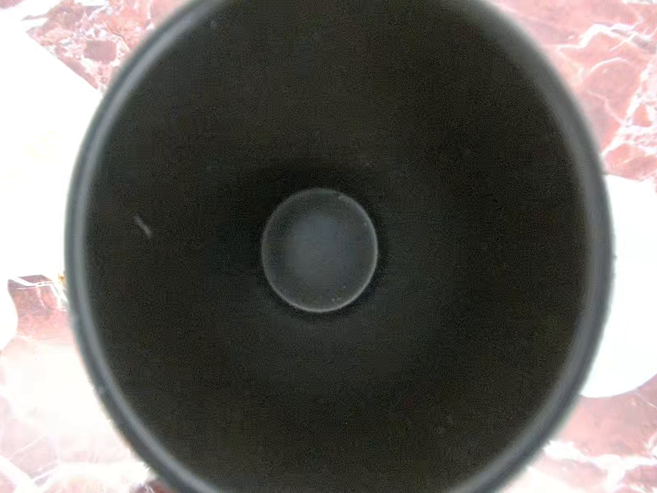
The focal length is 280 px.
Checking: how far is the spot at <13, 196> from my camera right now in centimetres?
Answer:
14.7cm
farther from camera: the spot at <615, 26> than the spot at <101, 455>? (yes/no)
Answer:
yes
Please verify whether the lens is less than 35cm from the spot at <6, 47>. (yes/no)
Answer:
yes
